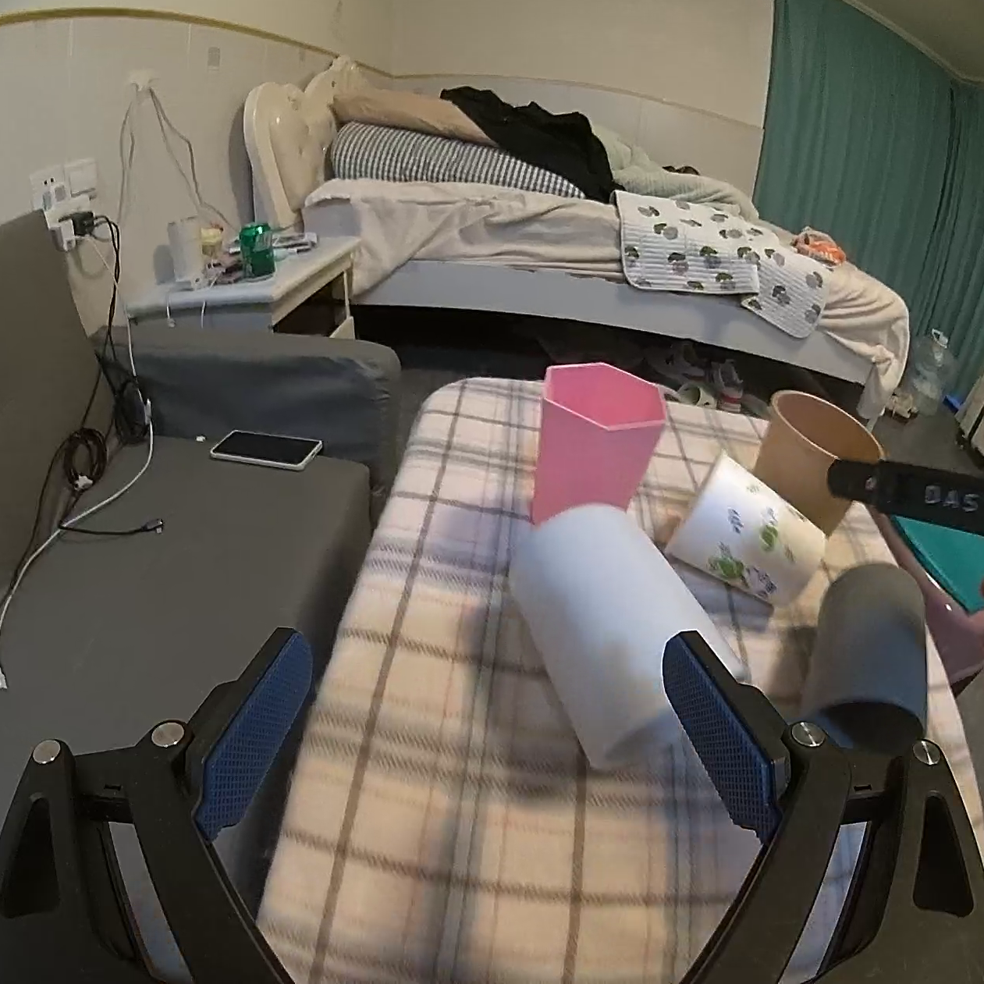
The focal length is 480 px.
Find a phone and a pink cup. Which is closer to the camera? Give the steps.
Phone: pixel (240, 446), depth ≈ 64.8 cm
Pink cup: pixel (587, 450), depth ≈ 22.6 cm
Comparison: 22.6 < 64.8
Answer: pink cup
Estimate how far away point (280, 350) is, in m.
0.617
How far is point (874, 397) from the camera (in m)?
1.202
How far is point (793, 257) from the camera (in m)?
1.071
